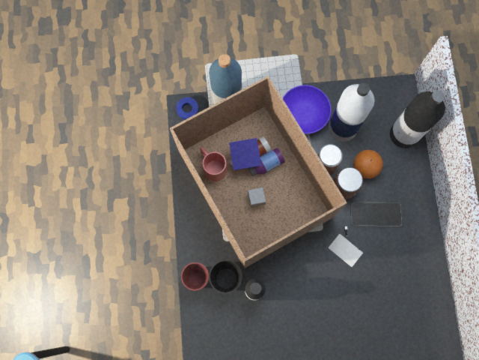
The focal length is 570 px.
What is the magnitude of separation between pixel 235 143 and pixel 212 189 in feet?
0.513

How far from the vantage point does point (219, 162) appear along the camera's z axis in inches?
67.08

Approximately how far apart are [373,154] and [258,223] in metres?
0.386

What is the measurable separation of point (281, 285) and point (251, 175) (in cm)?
33.0

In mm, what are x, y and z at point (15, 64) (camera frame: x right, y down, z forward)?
(-1046, -540, 2668)

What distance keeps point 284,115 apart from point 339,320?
23.30 inches

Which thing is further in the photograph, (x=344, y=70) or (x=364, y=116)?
(x=344, y=70)

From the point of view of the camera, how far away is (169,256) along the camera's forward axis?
2459 mm

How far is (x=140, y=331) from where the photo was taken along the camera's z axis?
2389 millimetres

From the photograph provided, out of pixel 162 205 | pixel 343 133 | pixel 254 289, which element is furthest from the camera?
pixel 162 205

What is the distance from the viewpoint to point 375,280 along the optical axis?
162.9cm

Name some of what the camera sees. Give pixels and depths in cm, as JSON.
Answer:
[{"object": "bowl", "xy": [308, 107], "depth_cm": 174.4}, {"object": "can", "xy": [330, 157], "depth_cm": 158.6}]

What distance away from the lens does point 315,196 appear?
168.3 centimetres

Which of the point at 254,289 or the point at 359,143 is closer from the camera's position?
the point at 254,289

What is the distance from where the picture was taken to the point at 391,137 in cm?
171.9

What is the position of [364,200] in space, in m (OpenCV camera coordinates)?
(0.369, 0.061, 1.682)

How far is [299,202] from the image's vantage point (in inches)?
66.10

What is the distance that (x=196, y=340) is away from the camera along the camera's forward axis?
1.595 m
